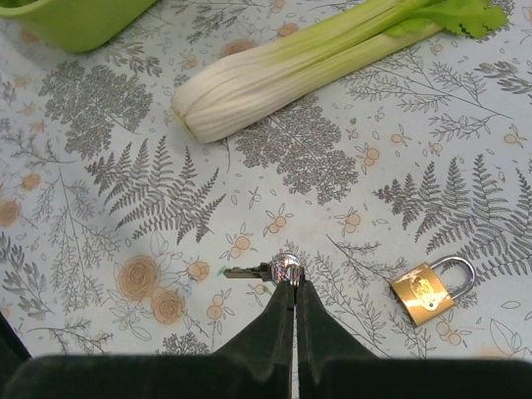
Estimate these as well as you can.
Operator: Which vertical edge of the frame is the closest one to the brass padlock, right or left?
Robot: right
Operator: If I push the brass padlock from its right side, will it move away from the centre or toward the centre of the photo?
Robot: toward the centre
